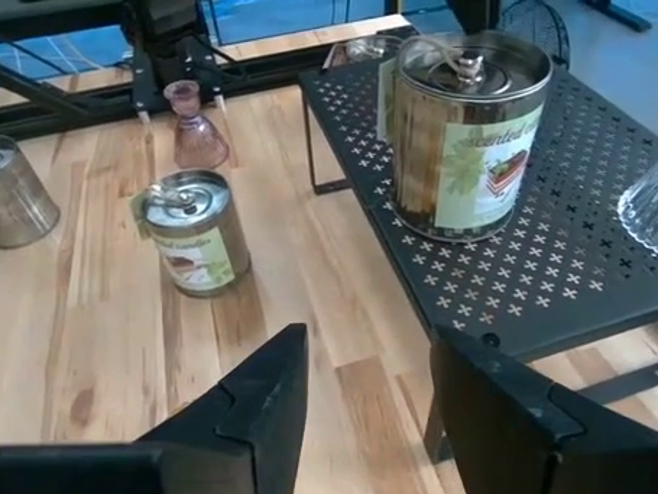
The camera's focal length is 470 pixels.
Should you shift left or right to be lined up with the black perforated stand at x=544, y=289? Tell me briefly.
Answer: The black perforated stand at x=544, y=289? right.
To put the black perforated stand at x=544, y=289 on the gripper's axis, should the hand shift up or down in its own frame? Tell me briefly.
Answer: Go down.
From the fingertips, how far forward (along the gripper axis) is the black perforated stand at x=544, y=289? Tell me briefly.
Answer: 12.7 centimeters or so.
